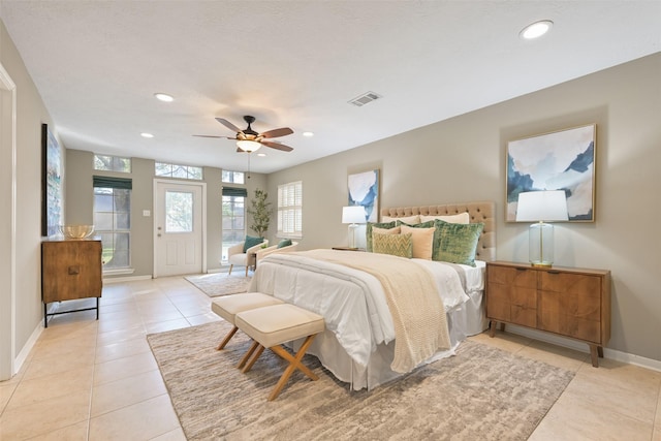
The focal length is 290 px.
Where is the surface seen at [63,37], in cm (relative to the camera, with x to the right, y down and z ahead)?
(-196, -134, 211)

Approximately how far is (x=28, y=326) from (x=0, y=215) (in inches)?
47.0

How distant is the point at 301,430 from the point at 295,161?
5.28 m

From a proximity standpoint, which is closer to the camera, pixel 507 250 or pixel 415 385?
pixel 415 385

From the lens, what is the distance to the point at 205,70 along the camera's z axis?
99.4 inches

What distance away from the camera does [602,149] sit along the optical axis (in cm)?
256

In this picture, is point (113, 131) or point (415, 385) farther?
point (113, 131)

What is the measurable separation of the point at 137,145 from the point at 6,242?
3.37 metres

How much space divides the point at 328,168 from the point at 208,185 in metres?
3.08

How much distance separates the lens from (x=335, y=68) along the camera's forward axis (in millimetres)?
2496

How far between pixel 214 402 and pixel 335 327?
0.91 metres

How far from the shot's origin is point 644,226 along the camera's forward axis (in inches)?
92.8

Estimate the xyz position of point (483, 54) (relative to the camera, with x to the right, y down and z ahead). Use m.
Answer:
(1.22, -1.33, 2.30)

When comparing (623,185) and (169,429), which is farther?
(623,185)

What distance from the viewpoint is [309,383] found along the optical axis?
209 centimetres

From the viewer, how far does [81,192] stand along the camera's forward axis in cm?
543

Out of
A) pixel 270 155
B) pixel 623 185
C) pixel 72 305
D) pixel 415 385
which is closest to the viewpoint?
pixel 415 385

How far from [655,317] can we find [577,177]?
4.17ft

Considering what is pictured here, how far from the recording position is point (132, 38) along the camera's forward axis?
2102mm

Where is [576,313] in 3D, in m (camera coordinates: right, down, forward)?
(2.05, 0.77, 2.40)

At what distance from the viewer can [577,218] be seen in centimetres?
266

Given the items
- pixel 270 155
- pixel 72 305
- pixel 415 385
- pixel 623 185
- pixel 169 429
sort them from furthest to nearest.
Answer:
pixel 270 155 → pixel 72 305 → pixel 623 185 → pixel 415 385 → pixel 169 429

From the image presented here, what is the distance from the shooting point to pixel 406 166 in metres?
4.22
